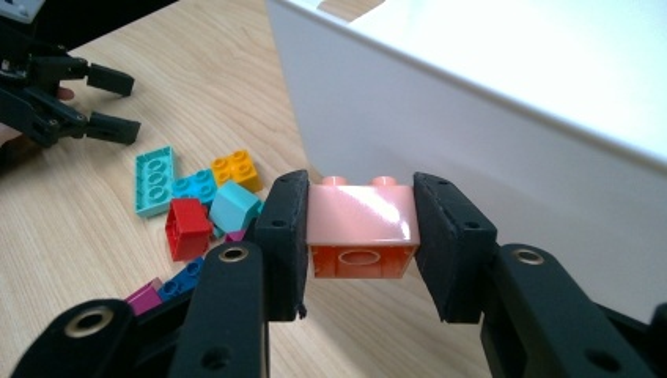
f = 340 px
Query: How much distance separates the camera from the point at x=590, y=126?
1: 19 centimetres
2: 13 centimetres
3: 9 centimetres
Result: 3
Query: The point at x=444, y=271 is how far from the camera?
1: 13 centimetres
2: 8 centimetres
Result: 2
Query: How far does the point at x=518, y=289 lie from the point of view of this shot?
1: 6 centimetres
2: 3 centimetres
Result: 1
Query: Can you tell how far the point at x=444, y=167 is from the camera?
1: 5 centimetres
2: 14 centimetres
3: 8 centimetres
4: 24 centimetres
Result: 2
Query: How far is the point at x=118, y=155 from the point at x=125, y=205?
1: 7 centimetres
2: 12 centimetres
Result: 1
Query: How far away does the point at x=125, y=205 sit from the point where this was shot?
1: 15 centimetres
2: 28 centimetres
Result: 2
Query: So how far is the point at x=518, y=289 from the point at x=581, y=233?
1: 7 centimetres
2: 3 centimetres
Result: 1
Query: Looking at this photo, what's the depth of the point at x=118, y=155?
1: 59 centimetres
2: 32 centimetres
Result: 2
